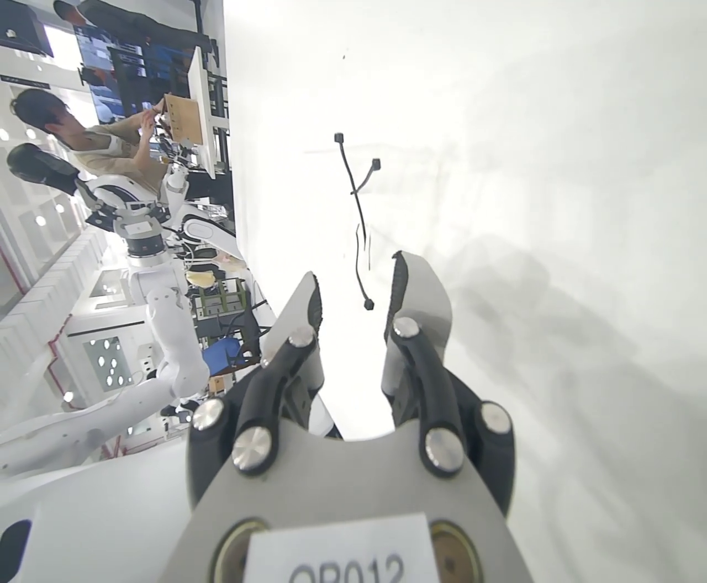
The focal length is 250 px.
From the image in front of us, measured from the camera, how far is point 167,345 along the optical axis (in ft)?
2.014

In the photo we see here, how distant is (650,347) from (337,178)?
21.8 centimetres

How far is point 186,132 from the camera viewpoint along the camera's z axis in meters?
1.487

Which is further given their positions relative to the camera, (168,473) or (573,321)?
(168,473)

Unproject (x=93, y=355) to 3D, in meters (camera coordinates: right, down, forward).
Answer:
(-4.146, 1.224, 3.685)

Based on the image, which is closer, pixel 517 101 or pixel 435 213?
pixel 517 101

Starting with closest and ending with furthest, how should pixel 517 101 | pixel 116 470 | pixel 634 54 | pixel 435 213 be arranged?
1. pixel 634 54
2. pixel 517 101
3. pixel 435 213
4. pixel 116 470

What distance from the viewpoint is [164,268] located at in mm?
558

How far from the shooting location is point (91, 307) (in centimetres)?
387.3

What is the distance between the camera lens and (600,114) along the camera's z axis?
0.256ft

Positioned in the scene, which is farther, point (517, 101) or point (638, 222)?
point (517, 101)

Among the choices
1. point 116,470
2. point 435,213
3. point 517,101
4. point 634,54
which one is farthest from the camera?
point 116,470

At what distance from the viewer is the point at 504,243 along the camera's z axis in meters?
0.108

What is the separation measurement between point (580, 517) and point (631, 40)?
16.3 centimetres

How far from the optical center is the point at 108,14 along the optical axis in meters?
2.328

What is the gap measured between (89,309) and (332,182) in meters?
5.703

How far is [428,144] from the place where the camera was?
0.135 meters

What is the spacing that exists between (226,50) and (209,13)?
4371 mm

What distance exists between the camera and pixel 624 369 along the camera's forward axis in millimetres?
79

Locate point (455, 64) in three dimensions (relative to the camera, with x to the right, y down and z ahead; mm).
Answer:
(41, -99, 116)

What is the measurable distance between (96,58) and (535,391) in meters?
4.953

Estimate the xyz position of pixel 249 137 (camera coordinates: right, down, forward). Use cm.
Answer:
(-22.0, -25.0, 45.0)

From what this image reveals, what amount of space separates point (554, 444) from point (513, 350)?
0.037 metres
